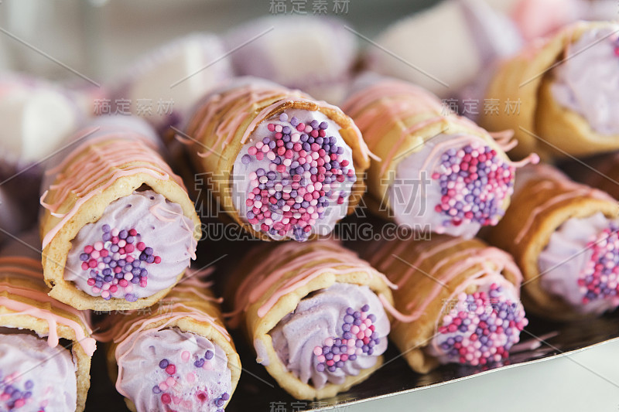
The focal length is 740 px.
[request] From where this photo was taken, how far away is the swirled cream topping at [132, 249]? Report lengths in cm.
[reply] 19.8 cm.
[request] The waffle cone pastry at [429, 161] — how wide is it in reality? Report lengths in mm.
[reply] 39 mm.
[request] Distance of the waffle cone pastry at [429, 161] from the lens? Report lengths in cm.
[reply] 22.3 cm.
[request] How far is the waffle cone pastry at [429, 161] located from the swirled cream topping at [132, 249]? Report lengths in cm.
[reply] 9.0 cm.
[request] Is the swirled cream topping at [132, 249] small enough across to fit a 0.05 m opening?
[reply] Yes.
